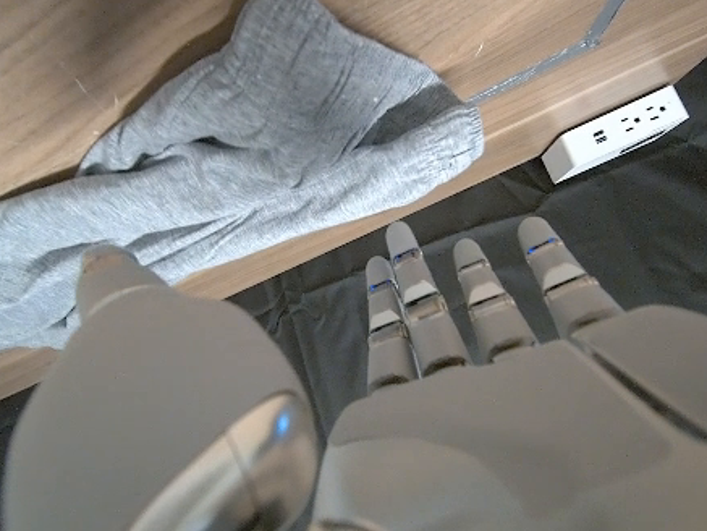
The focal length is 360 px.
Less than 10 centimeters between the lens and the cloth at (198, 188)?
No.
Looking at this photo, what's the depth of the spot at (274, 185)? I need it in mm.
189 millimeters.
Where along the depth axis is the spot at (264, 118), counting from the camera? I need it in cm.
14.7 centimeters.
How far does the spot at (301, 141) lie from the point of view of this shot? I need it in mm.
164 millimeters.
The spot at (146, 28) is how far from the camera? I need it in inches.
5.5 inches.
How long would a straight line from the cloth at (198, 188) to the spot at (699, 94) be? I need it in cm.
68.7 centimeters.
